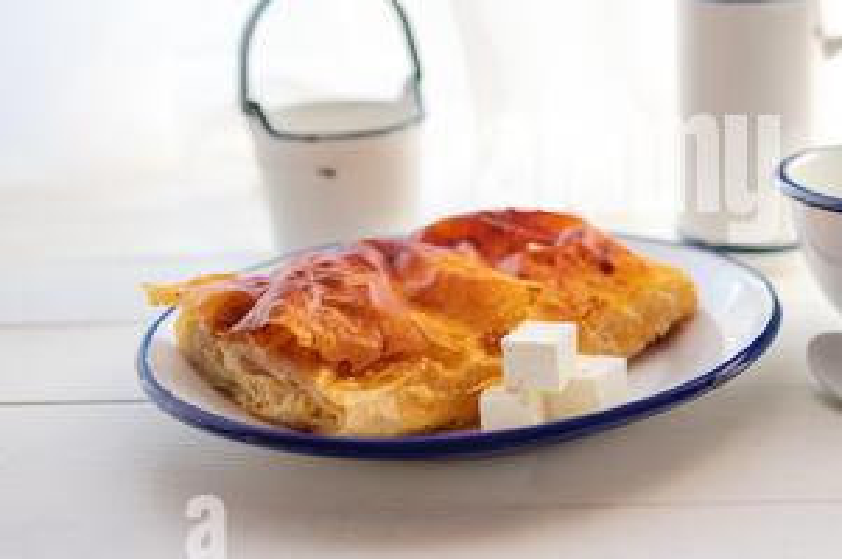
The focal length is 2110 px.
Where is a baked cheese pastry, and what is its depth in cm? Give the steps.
Location: (415, 317)
Edge pixels: (186, 356), (689, 278)
Apparent size = √((689 - 186)² + (356 - 278)²) = 509 px
Physical size ≈ 17.7 cm
Distance = focal length × physical size / apparent size = 2110 × 17.7 / 509 = 73.4 cm
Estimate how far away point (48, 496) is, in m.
0.70
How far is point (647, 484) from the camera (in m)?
0.69
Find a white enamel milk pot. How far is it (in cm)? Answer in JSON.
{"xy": [751, 60], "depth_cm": 91.9}
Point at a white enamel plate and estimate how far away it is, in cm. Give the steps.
Location: (653, 373)
Edge pixels: (166, 412), (776, 334)
Apparent size = √((776 - 166)² + (412 - 334)²) = 615 px
Physical size ≈ 22.2 cm
Distance = focal length × physical size / apparent size = 2110 × 22.2 / 615 = 76.2 cm
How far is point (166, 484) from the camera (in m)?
0.70
